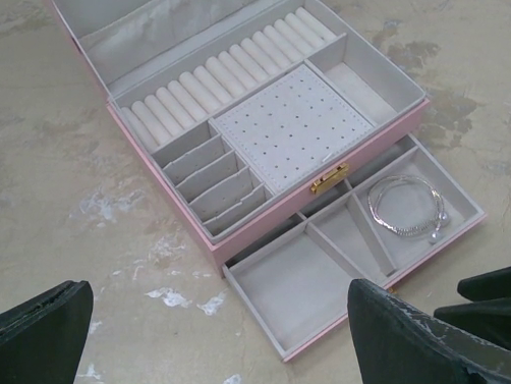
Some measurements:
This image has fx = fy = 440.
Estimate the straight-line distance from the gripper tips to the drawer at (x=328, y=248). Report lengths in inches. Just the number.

10.0

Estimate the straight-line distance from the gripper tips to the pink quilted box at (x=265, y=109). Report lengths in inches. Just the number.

10.4

